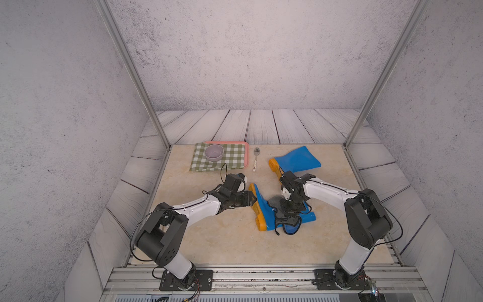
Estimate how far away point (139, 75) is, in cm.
91.9
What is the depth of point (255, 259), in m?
0.799
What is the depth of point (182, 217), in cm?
48.5
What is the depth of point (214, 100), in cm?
103.8
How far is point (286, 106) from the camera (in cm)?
106.7
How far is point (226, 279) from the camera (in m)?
0.759
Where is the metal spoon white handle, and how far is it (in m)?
(256, 151), 1.181 m
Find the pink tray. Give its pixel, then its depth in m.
(246, 143), 1.229 m
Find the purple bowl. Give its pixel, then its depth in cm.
(214, 152), 113.9 cm
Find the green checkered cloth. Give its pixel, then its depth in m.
(233, 157), 1.163 m
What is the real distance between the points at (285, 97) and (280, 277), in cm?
85.0
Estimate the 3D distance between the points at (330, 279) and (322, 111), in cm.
82.7
